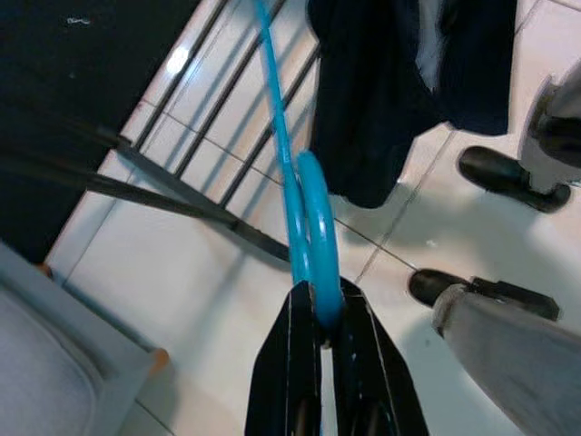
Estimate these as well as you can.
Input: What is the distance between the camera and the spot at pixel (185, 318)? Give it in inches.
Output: That's 30.5 inches.
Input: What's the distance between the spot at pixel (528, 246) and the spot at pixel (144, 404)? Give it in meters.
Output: About 0.816 meters apart.
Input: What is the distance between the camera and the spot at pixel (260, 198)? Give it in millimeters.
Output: 751 millimeters or so.
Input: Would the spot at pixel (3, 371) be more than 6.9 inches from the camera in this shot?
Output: Yes.
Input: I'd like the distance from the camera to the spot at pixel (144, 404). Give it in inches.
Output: About 30.5 inches.
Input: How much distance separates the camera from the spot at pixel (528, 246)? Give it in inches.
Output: It's roughly 24.8 inches from the lens.
